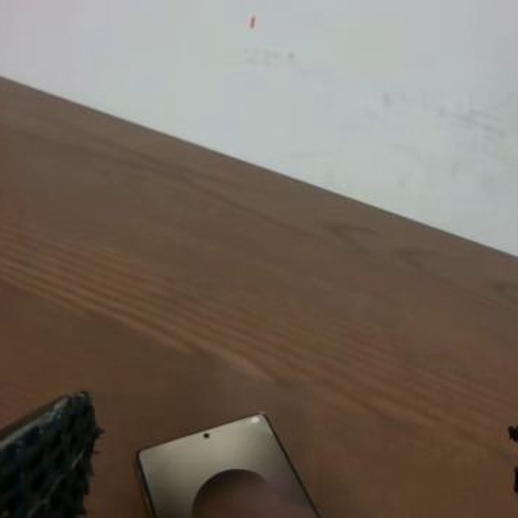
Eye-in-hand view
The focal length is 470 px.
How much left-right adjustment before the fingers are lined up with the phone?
Left 50 millimeters
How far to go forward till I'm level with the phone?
97 millimeters
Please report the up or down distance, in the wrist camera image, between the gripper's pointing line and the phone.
Down 134 millimeters
